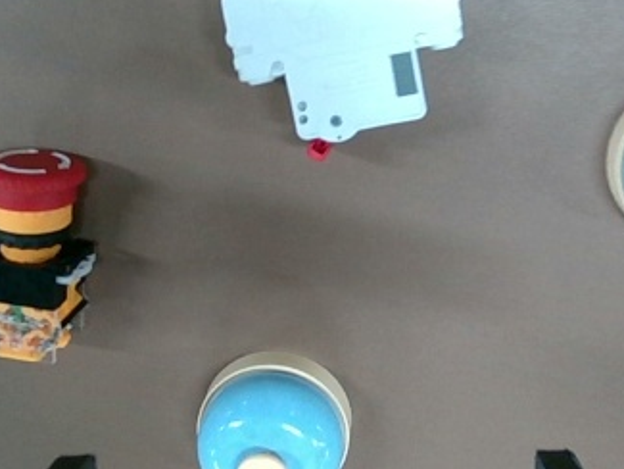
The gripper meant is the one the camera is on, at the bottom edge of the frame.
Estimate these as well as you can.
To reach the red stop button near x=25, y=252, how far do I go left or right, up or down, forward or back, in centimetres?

11.3 cm to the left, 2.6 cm up and 11.4 cm forward, gripper frame.

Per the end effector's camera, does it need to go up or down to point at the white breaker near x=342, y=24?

Up in the wrist-cam view.

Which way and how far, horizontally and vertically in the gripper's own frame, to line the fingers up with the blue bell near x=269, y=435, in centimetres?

The alignment correction needed for the blue bell near x=269, y=435 in the gripper frame is 2.4 cm to the left and 4.4 cm down.

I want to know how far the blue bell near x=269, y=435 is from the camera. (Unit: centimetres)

I'd estimate 28.0 cm.

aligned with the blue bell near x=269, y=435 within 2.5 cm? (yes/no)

No.

